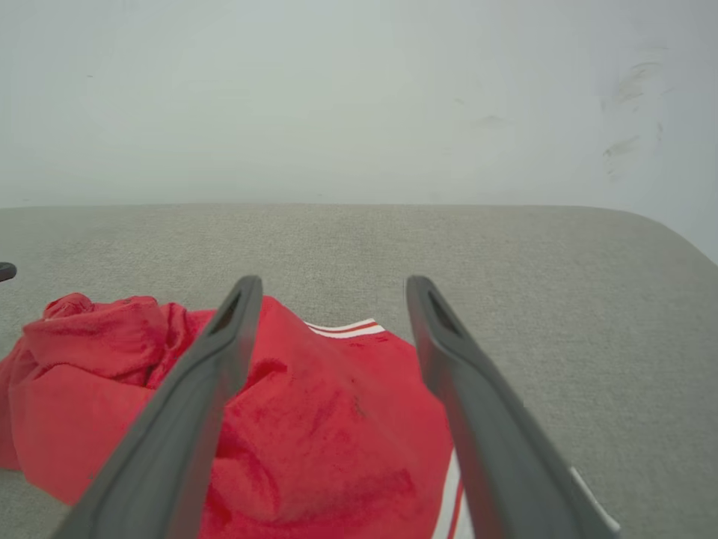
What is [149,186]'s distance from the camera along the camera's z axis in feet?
2.152

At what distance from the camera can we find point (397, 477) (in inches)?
6.61

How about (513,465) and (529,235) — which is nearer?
(513,465)

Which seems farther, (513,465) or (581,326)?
(581,326)

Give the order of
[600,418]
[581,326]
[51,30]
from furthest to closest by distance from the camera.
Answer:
[51,30]
[581,326]
[600,418]

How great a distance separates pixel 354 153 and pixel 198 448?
1.919 feet

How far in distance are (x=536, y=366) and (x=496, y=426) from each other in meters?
0.227

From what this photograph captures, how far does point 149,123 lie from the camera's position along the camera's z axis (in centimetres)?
58.9

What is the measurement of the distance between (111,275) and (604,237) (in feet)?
1.703

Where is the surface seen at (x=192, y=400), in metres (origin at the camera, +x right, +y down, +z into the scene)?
(-0.031, 0.024, 0.066)

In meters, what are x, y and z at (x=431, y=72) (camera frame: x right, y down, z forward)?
(0.103, -0.283, 0.528)

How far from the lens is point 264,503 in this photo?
0.165 m

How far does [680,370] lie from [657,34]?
468 mm

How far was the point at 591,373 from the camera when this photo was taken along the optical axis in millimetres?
265

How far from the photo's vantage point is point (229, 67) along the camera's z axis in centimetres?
53.3

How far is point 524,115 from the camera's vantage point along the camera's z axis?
1.818 feet

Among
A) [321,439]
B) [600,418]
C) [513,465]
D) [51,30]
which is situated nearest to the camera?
[513,465]

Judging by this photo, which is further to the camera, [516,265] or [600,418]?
[516,265]

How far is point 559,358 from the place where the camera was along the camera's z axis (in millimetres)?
274

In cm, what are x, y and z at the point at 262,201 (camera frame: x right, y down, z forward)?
(-17.9, -12.7, 66.1)

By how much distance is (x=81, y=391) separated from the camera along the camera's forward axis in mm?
183

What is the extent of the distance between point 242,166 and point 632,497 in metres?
0.629

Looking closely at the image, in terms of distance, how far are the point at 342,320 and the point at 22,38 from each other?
0.705 metres
